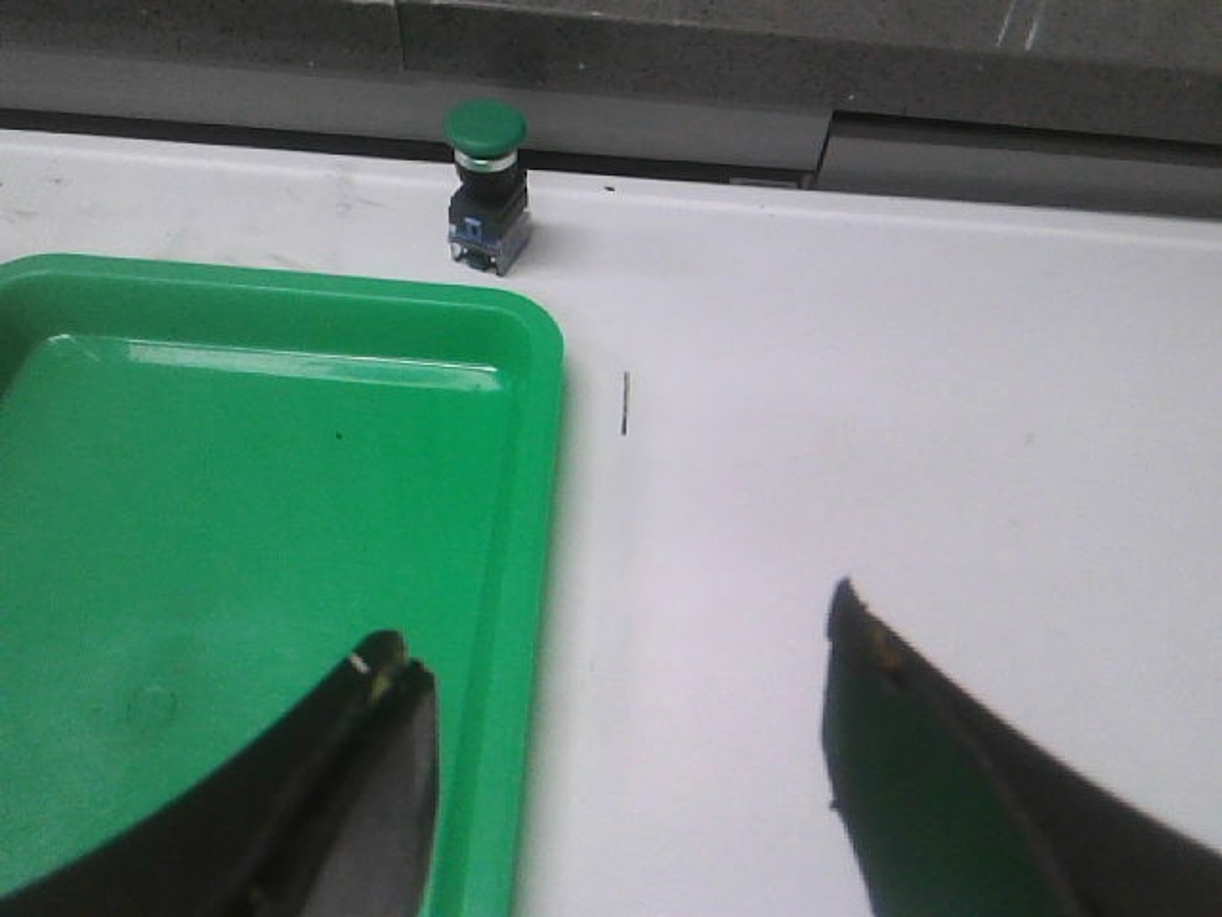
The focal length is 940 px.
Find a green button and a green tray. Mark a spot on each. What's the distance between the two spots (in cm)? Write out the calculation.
Green button: pixel (485, 128), depth ≈ 42.5 cm
Green tray: pixel (264, 467), depth ≈ 39.2 cm
Gap across the image ≈ 17.5 cm
Depth gap = 42.5 - 39.2 = 3.3 cm
Distance = √(gap across the image² + depth gap²) = √(17.5² + 3.3²) = 17.8 cm
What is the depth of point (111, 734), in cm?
32.2
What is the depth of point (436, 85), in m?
0.491
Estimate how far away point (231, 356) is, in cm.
42.8
